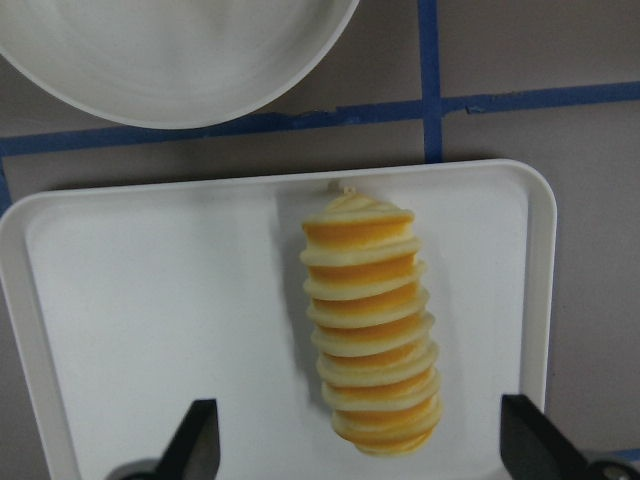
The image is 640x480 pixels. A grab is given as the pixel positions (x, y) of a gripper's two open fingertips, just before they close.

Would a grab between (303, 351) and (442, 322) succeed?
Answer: Yes

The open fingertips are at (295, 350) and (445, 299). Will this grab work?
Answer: Yes

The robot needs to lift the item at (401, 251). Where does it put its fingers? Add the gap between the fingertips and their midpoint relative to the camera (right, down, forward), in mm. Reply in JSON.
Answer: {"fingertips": [[290, 333], [448, 304]], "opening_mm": 89, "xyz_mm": [26, 44, 260]}

